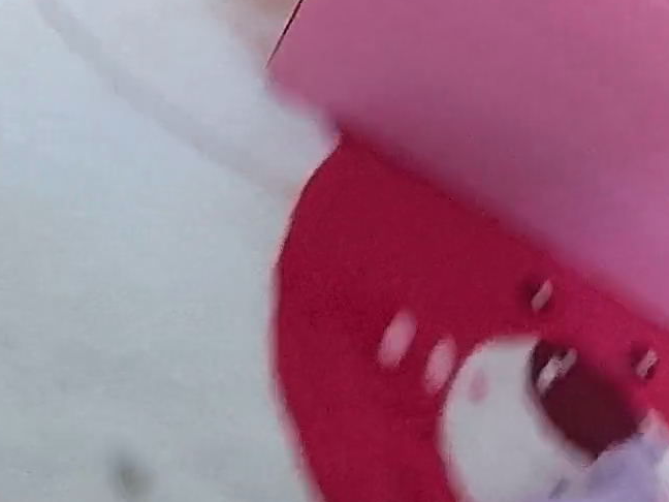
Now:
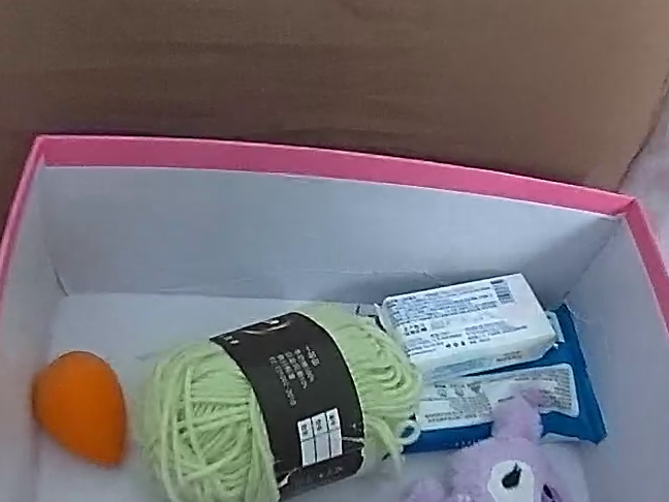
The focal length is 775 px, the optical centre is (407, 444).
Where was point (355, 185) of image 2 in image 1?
out of view
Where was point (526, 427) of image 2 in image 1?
out of view
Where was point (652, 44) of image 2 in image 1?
out of view
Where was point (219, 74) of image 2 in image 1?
out of view
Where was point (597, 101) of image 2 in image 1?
out of view
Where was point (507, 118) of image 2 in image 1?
out of view
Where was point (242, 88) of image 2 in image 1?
out of view
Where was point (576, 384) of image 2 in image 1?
out of view
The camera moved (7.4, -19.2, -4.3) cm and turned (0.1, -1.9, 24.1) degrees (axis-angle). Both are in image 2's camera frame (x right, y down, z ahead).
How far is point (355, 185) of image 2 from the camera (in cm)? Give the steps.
In image 1: out of view, so can't triangulate
Depth ≈ 33.0 cm
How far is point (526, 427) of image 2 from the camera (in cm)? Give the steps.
In image 1: out of view, so can't triangulate
Depth ≈ 37.0 cm
